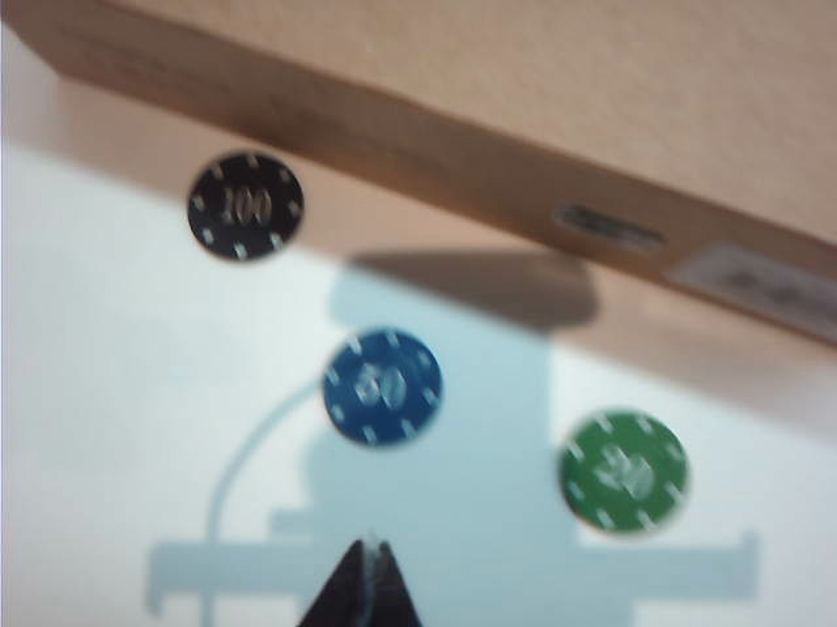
1. After turning this image 90 degrees to the right, is the black chip at pixel (245, 199) in the top or bottom half?
a. bottom
b. top
b
2. Want the black chip at pixel (245, 199) closer to the image centre? Push it from which side, left or right?
a. left
b. right
a
3. If I add a logo on one half, which half makes it overlap the green chip at pixel (623, 463), right or left?
a. left
b. right
b
4. Sharing only one half of the picture, left or right, which half would mostly leave out the box at pixel (649, 137)?
a. right
b. left
b
